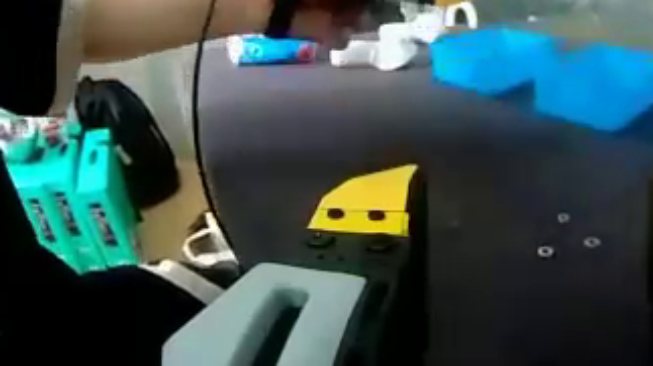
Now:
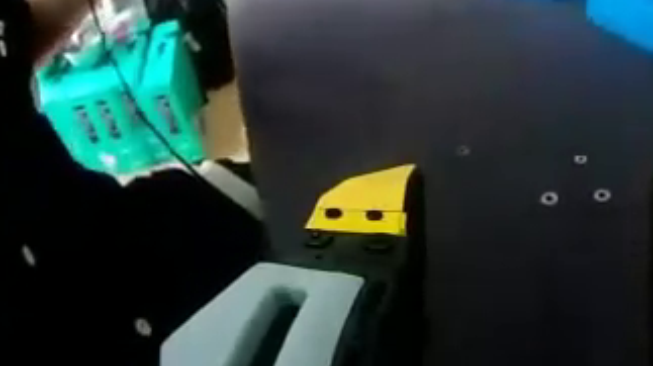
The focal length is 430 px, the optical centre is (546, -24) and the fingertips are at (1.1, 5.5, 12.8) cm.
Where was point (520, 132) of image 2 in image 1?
[501, 203]
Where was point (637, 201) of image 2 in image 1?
[630, 220]
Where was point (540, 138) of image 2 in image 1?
[521, 205]
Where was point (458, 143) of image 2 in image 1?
[446, 217]
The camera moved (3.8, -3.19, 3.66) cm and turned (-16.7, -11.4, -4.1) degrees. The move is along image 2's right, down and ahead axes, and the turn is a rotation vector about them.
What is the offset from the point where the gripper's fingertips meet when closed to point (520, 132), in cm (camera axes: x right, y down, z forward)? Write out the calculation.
Same point in image 1: (501, 203)
Lens distortion: too large to triangulate
Depth ≈ 29.4 cm
Right of the camera ≈ -1.9 cm
Down from the camera ≈ 11.2 cm
From the fingertips = (right, down, depth) - fingertips = (-1.9, 11.2, 29.4) - (1.1, 5.5, 12.8) = (-3.0, 5.7, 16.6) cm
Between the fingers? no
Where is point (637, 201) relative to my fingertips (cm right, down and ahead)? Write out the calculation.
Same point in image 1: (630, 220)
Lens distortion: too large to triangulate
Depth ≈ 23.7 cm
Right of the camera ≈ 5.6 cm
Down from the camera ≈ 14.0 cm
From the fingertips = (right, down, depth) - fingertips = (5.6, 14.0, 23.7) - (1.1, 5.5, 12.8) = (4.5, 8.5, 10.9) cm
Between the fingers? no
